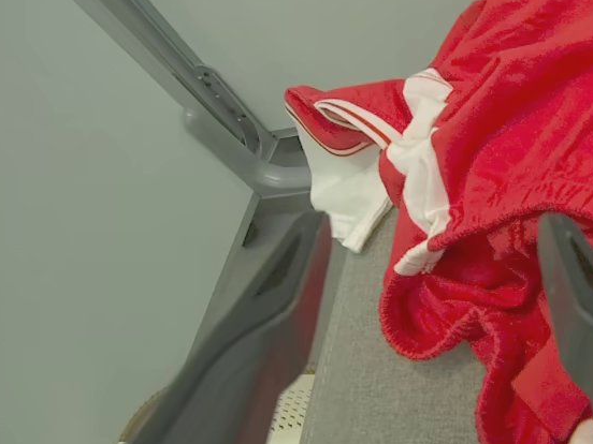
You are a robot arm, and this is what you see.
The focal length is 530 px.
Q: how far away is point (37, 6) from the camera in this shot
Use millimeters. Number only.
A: 628
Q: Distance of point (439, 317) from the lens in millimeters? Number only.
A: 230
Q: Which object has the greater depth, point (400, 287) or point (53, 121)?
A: point (53, 121)
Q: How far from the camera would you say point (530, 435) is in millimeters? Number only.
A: 173
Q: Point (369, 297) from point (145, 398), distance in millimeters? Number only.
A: 478
